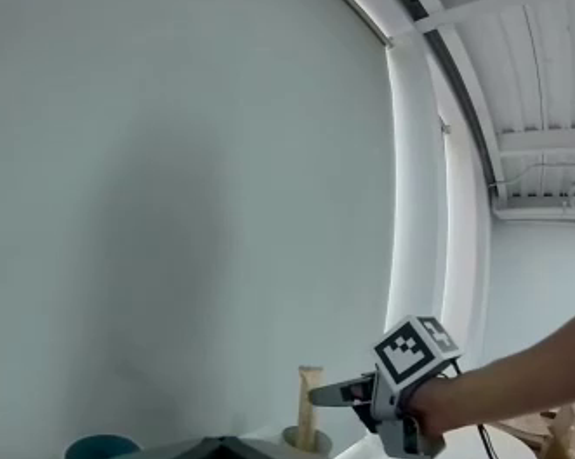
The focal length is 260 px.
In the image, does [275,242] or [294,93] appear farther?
[294,93]

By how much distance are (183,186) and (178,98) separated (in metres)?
0.177

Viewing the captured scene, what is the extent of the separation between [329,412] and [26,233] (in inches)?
36.78

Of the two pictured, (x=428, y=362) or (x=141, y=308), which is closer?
(x=428, y=362)

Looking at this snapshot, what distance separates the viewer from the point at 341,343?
0.785m

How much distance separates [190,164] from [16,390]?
0.482 metres

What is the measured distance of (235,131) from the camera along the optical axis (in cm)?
56.2

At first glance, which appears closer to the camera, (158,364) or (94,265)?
(94,265)

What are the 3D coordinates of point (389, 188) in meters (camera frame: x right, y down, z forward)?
(0.410, -0.173, 1.111)

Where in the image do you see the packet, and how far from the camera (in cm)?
(310,399), 34.2 cm

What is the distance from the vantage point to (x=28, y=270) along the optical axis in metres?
0.253

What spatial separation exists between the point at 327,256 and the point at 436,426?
53.4 cm

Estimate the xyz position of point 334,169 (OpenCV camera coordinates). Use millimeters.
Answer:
(138, -176, 816)

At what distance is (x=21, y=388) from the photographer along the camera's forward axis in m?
0.201

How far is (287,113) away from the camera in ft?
2.274

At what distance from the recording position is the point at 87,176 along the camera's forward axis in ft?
1.113

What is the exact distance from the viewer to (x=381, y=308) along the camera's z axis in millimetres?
997

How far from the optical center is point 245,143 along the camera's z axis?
1.897 feet
